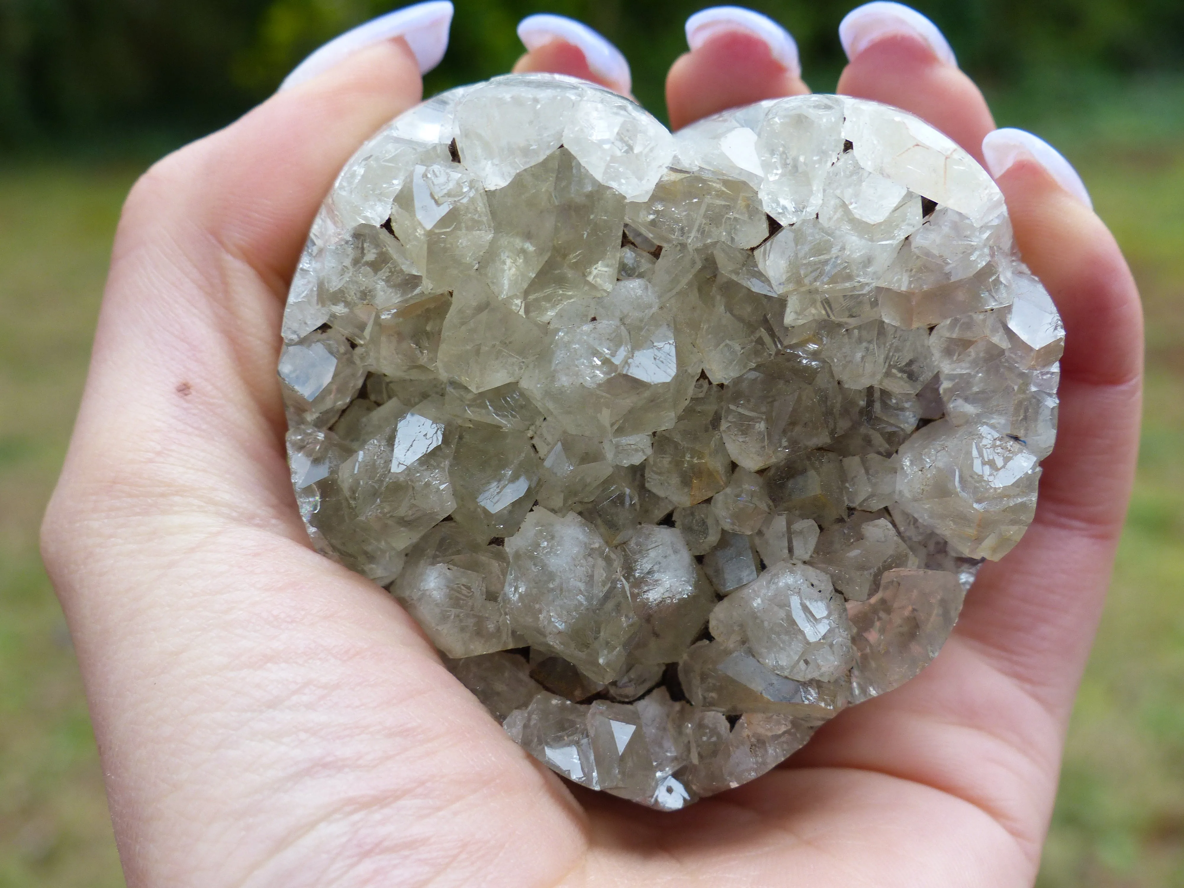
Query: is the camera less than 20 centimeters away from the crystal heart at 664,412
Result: yes
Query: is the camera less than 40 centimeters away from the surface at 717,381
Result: yes
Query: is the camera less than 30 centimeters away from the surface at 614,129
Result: yes
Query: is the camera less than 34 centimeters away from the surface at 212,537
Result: yes
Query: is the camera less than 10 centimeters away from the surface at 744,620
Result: no
